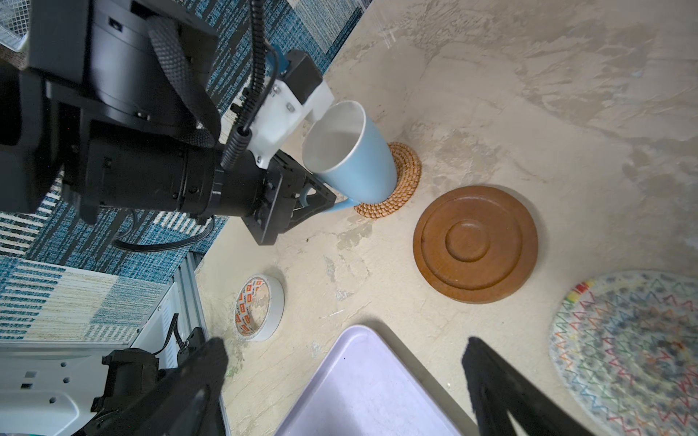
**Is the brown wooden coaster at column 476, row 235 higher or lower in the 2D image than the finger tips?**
In the 2D image, the brown wooden coaster at column 476, row 235 appears higher than the finger tips.

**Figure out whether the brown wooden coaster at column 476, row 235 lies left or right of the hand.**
Right, judging by the image.

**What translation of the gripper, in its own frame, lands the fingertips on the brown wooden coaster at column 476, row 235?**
You'd move 128 mm to the right, 36 mm down and 147 mm forward.

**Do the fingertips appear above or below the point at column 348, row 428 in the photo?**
The fingertips appear above the point at column 348, row 428 in the photo.

